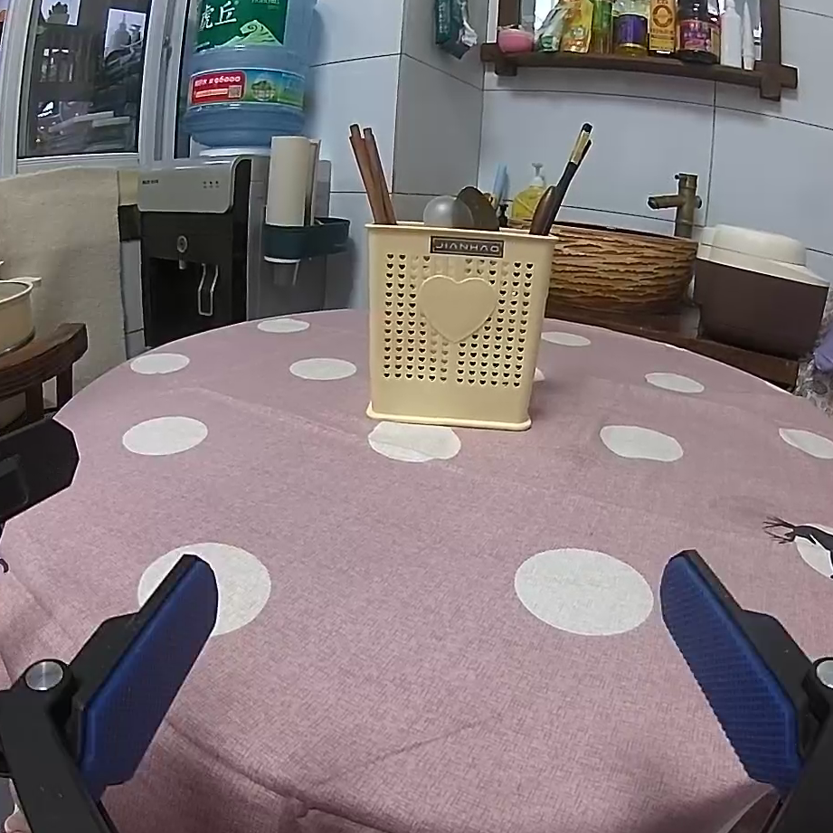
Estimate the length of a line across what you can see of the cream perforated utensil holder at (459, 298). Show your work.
True span ~ 12.9 cm
Edges: (370, 320), (540, 332)
Span in the image = sqrt((540 - 370)**2 + (332 - 320)**2) = 170 px
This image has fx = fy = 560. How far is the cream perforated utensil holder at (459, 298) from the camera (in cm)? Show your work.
Distance from the camera = focal length * true span / span in the image = 560 * 12.9 / 170 = 42.5 cm
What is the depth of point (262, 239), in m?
0.966
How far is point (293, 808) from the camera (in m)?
0.143
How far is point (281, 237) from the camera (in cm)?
94.6
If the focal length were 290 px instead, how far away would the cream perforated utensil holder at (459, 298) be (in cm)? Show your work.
Distance from the camera = focal length * true span / span in the image = 290 * 12.9 / 170 = 22.0 cm
